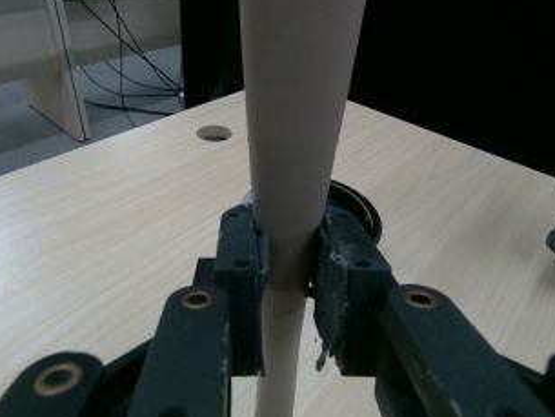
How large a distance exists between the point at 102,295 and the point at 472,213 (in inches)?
15.68

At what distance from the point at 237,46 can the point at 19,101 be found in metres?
1.264

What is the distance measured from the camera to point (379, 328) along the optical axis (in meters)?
0.078

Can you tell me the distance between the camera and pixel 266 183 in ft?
0.275

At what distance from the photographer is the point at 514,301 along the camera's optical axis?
363mm

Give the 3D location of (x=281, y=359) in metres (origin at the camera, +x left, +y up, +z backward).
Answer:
(-0.001, -0.050, -0.132)

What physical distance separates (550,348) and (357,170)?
0.270m

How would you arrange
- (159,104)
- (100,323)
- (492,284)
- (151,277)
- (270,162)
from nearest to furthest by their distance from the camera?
(270,162) → (100,323) → (151,277) → (492,284) → (159,104)

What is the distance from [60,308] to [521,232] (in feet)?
1.511

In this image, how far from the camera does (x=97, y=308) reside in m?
0.301

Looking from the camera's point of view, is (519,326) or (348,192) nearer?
(519,326)

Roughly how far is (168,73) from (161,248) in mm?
2063

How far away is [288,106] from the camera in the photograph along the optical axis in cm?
7.0

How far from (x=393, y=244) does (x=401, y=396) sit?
34.5 centimetres

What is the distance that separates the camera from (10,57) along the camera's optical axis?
4.321 ft

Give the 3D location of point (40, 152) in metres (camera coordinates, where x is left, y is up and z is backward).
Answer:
(0.986, 0.236, -1.583)

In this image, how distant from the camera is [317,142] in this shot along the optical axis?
0.250 feet

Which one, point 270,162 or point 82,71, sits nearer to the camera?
point 270,162

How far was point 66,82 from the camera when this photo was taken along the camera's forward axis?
5.041ft

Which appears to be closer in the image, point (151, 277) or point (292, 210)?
point (292, 210)

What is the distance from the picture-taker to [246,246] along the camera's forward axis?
84 mm

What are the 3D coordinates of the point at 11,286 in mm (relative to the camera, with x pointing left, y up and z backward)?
(216, -64, -307)

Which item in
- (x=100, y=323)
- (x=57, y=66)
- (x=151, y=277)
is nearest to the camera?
(x=100, y=323)
